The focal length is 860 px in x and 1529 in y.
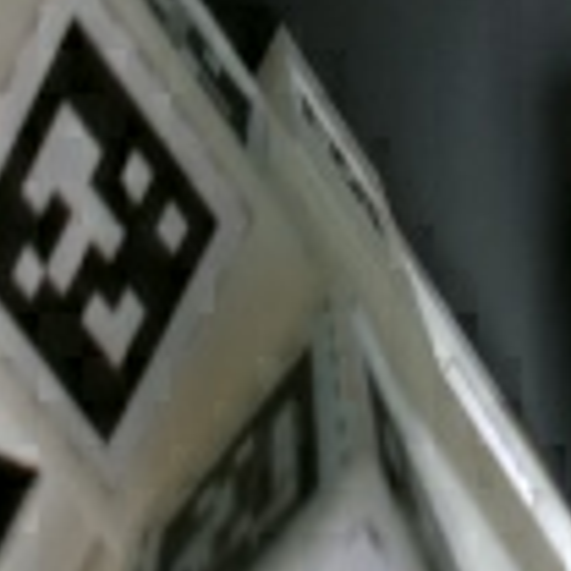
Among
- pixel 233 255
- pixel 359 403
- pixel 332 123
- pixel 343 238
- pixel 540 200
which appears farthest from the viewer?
pixel 540 200

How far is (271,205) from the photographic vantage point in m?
0.094

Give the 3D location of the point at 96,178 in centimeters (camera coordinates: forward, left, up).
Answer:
(9.3, 2.0, 0.6)

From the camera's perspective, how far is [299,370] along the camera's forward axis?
87mm

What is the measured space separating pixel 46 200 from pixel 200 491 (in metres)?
0.024

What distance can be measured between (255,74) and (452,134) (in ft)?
0.153

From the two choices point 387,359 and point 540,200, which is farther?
point 540,200

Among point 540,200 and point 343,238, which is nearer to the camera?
point 343,238

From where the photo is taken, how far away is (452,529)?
0.098 m

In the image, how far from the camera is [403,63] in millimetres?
196

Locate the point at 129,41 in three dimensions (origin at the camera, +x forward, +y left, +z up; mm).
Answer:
(91, 16, 14)

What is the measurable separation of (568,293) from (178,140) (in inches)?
5.50

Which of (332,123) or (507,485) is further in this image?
(332,123)

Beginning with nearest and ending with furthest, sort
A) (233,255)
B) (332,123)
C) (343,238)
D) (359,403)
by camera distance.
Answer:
1. (359,403)
2. (233,255)
3. (343,238)
4. (332,123)

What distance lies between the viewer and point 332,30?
194 mm

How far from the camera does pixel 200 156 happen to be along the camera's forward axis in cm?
9.3

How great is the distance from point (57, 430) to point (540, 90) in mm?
136

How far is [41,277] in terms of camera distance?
0.095 m

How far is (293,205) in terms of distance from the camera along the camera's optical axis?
0.329ft

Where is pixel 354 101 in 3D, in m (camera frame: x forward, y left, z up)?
(0.198, -0.016, 0.024)

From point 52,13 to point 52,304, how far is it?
0.70 inches

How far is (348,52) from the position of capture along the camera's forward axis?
0.196 metres
